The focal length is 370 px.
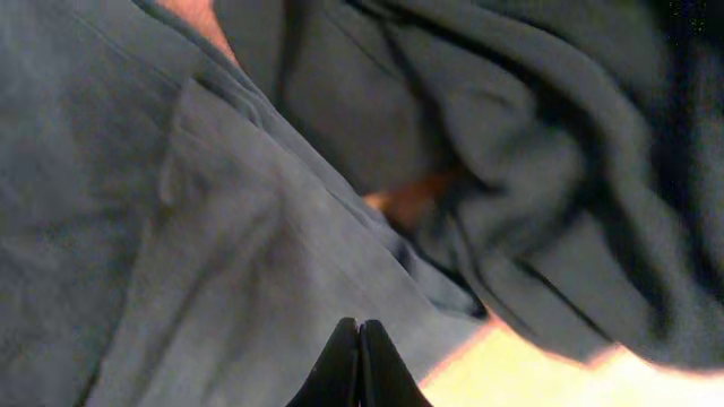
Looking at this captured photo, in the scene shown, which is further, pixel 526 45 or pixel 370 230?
pixel 370 230

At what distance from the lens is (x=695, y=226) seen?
0.100 metres

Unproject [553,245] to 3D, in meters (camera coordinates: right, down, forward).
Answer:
(0.059, 0.013, 0.111)

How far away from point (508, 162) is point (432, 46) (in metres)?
0.040

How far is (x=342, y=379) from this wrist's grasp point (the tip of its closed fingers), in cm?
3.3

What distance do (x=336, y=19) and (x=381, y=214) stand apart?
0.257 ft

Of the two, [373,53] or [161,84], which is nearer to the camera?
[373,53]

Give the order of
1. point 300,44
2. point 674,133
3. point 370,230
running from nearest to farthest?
point 674,133
point 300,44
point 370,230

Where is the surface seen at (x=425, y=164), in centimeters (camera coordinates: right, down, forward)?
(2.5, -1.4, 13.5)

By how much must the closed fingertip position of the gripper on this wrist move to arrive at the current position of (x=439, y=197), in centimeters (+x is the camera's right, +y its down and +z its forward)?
(2.9, -3.7, 3.7)

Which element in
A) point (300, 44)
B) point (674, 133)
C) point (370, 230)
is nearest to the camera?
point (674, 133)

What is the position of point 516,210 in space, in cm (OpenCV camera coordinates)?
(4.8, 0.3, 11.2)

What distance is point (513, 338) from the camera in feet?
0.525

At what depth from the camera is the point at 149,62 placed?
6.73 inches

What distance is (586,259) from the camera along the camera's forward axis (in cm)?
11.0

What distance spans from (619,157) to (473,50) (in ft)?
0.163

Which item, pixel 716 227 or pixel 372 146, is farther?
pixel 372 146

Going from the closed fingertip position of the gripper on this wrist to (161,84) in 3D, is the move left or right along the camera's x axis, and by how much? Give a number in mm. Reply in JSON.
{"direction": "left", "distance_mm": 92}

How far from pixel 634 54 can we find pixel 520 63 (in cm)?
2.9

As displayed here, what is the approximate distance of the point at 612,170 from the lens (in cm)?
10.1

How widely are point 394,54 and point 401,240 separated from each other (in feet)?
0.249

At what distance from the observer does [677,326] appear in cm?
10.9

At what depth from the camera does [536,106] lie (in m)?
0.104

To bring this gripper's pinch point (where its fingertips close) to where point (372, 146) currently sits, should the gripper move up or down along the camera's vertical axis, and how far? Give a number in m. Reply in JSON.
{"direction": "up", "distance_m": 0.056}

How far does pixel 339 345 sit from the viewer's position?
7.5 cm

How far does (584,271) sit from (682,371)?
0.173ft

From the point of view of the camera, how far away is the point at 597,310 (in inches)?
4.48
